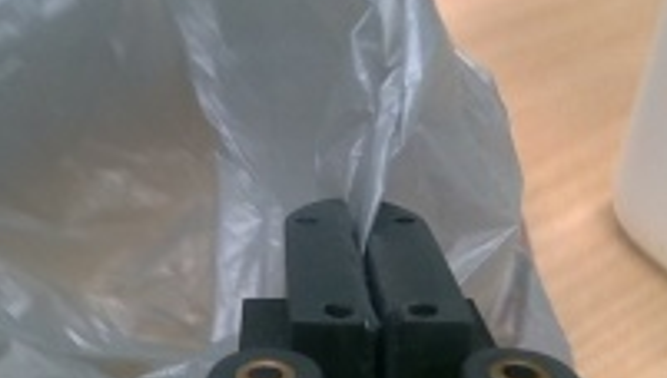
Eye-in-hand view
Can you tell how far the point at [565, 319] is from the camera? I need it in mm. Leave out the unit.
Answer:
220
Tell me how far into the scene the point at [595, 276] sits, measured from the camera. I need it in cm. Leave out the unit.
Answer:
23
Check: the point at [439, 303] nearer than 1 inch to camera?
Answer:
No
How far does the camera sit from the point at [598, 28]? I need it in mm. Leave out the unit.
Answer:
340
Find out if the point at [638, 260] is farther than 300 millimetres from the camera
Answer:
No
